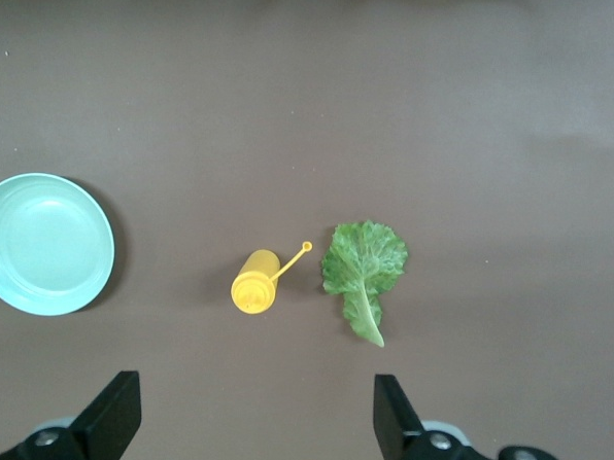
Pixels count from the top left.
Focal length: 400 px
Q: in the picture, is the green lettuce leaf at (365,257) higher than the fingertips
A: yes
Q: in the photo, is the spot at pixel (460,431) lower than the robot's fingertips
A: yes
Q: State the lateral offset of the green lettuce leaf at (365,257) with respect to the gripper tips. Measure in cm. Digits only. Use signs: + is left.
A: -12.2
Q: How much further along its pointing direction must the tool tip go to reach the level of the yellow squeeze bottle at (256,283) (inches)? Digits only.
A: 10.0
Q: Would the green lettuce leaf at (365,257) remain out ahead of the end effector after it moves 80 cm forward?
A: no
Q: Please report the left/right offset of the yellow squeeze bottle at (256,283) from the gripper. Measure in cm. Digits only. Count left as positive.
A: 1.9
